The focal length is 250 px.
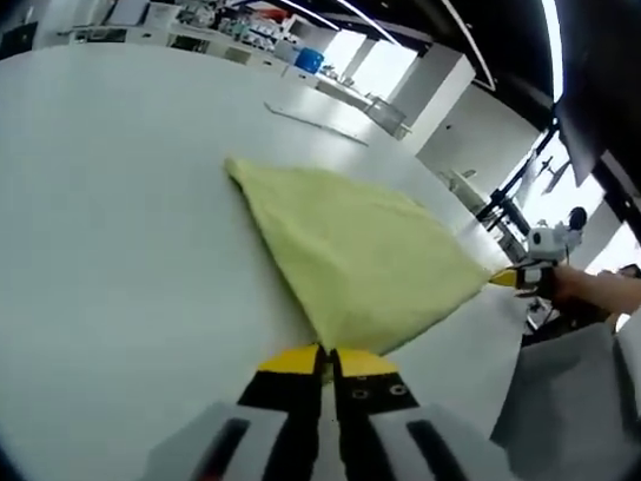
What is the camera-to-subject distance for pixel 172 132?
8.60 inches

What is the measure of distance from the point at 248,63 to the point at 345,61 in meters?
5.368

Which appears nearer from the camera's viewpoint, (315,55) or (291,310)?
(291,310)

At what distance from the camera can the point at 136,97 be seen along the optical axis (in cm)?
23.4

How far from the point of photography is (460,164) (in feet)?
14.435

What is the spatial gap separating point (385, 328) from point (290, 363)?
0.267 ft

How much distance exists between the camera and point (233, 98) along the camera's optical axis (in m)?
0.388

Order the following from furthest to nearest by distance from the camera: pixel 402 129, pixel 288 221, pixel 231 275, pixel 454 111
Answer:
1. pixel 454 111
2. pixel 402 129
3. pixel 288 221
4. pixel 231 275

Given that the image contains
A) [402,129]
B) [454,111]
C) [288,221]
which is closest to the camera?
[288,221]

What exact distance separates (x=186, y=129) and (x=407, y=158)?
2.390 feet

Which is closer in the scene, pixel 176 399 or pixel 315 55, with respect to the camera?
pixel 176 399

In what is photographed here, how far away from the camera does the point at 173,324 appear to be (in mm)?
105

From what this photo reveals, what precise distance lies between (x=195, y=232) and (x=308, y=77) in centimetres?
261.6

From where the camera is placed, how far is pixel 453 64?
3.115 meters

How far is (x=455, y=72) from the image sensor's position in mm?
3207

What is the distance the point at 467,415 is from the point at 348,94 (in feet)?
11.143

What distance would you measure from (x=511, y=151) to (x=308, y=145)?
17.035 ft

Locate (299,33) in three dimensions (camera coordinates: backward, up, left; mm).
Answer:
(-3900, 4396, 464)

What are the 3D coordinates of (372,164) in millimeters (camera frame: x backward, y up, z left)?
(-484, 156, -107)

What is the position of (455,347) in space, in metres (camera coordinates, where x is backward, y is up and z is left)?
(-0.202, -0.105, -0.133)

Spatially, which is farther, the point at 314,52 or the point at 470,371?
the point at 314,52

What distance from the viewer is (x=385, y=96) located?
5035 millimetres

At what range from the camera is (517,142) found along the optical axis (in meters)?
3.442
